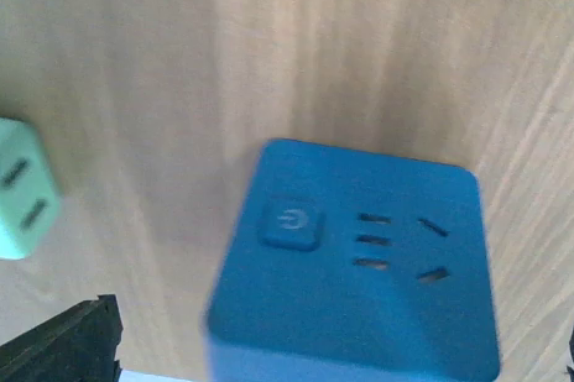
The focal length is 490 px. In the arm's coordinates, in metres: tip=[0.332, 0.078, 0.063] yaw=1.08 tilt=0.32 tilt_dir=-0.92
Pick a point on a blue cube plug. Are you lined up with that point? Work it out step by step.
Blue cube plug: at (350, 319)
Going straight down, the gripper lands at: (343, 326)
Error right in the image ≈ 0.001 m
Error up in the image ≈ 0.002 m
Image right, in the arm's axes = (cos(yaw), sin(yaw)) = (cos(1.08), sin(1.08)) = (0.471, 0.882)
Image up, in the arm's axes = (-sin(yaw), cos(yaw)) = (-0.882, 0.471)
Move = error right × image right + error up × image up = 0.001 × (0.471, 0.882) + 0.002 × (-0.882, 0.471) = (-0.001, 0.002) m
Goal = tip + move = (0.332, 0.078) + (-0.001, 0.002) = (0.331, 0.080) m
Length of the move = √((-0.001)² + 0.002²) = 0.002 m
Lined up (within 0.02 m)? 0.002 < 0.02, so yes
